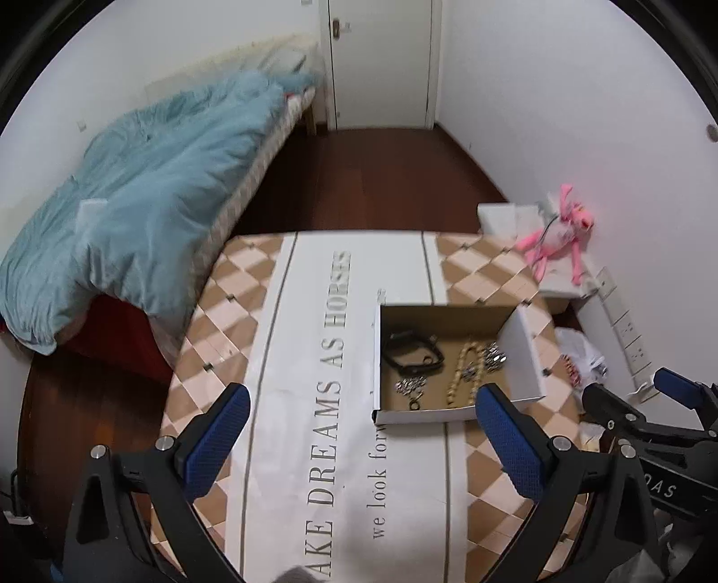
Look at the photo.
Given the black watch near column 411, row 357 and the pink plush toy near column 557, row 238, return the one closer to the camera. the black watch
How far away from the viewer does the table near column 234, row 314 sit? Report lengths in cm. roughly 38.6 cm
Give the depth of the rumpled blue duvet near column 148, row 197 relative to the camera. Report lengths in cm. roughly 35.6 cm
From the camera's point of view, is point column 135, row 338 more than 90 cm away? no
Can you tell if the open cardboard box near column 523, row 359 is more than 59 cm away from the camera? no
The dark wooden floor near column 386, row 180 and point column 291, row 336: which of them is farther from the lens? the dark wooden floor near column 386, row 180
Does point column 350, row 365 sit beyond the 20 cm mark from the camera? yes
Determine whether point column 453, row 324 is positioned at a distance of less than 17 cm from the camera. no
